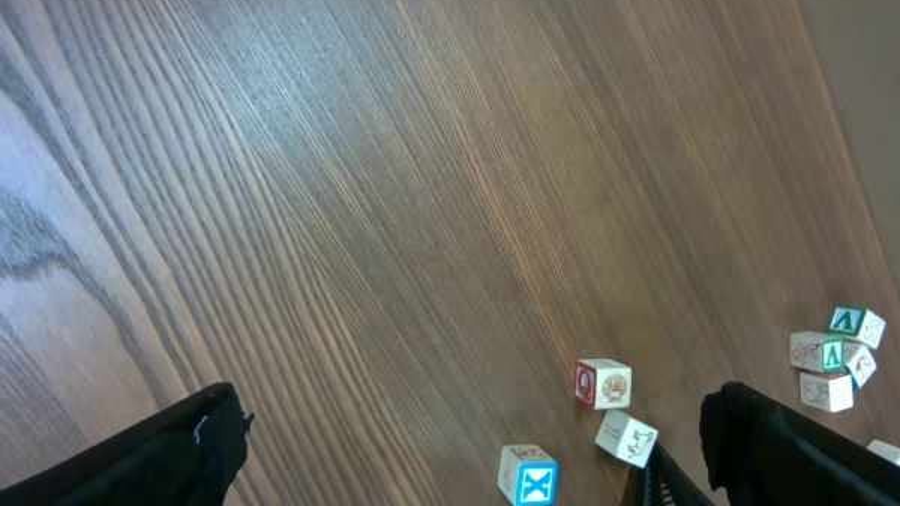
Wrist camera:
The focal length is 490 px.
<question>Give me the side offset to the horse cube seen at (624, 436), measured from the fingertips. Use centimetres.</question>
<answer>Right 10.6 centimetres</answer>
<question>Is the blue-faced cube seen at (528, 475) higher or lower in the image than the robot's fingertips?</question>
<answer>Lower</answer>
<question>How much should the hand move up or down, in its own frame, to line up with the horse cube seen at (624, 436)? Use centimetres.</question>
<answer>Down 21.5 centimetres</answer>
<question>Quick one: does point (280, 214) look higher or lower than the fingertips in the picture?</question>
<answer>Higher</answer>
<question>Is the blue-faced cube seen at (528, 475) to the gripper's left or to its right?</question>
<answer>Right</answer>
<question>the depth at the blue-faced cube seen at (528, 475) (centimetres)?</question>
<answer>32.8 centimetres</answer>
